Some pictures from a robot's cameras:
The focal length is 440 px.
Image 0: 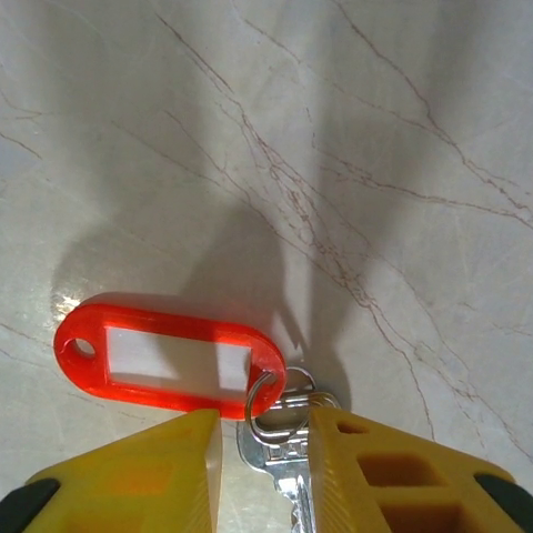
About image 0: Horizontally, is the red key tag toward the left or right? Left.
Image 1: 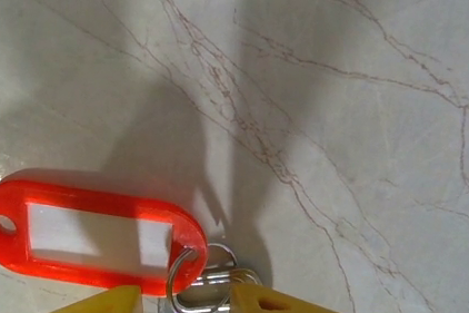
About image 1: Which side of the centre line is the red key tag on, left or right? Left.
